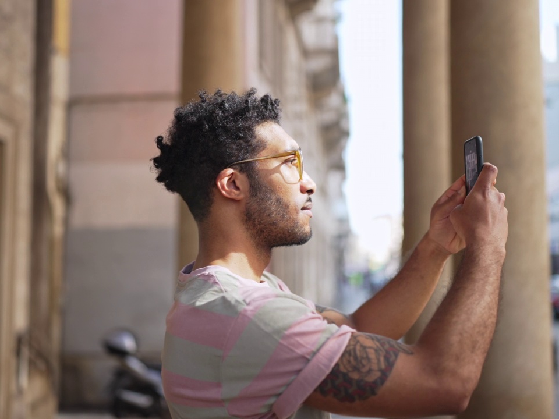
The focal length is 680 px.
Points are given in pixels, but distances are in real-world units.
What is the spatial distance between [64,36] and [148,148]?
8.64ft

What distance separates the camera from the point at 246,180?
6.86ft

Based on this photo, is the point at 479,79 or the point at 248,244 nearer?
the point at 248,244

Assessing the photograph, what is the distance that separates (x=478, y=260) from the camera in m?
1.75

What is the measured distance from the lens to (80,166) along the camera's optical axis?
1218cm

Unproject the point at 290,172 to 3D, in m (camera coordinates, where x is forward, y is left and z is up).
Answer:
(2.11, -0.04, 0.11)

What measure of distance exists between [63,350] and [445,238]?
10.6 m

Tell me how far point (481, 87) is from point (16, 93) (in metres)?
6.03

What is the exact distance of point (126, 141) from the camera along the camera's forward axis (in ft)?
39.7

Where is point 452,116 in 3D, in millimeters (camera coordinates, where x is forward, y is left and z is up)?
(3841, -975, 526)

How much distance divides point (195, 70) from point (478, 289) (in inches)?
174

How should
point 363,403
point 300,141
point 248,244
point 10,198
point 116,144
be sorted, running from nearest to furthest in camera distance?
point 363,403
point 248,244
point 10,198
point 116,144
point 300,141

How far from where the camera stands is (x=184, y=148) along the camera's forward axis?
2.17 m

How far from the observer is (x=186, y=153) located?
2170mm

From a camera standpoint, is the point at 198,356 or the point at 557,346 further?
the point at 557,346

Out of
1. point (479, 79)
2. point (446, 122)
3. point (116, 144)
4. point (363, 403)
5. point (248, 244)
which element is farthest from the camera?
point (116, 144)

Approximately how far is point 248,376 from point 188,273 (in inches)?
18.5

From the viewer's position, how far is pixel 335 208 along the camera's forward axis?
171 ft

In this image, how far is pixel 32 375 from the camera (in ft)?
28.0

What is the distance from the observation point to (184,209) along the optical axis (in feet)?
18.6

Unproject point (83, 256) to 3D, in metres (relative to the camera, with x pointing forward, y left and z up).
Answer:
(12.03, 3.45, -0.83)

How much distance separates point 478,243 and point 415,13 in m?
4.74

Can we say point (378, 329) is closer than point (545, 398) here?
Yes
